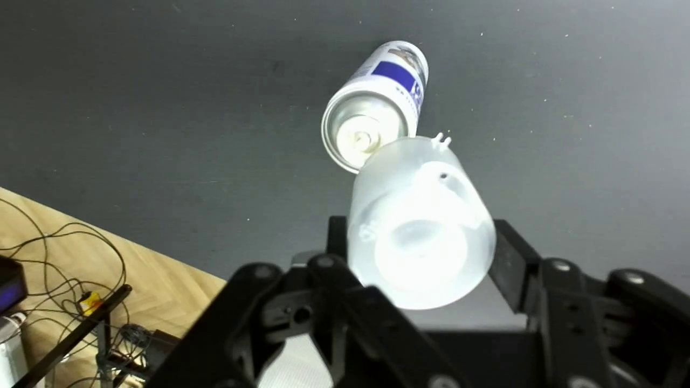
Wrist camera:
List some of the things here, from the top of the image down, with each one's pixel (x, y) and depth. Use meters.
white bottle: [381, 103]; 0.237 m
black electronic device: [13, 289]; 2.051 m
black rod: [54, 357]; 1.615 m

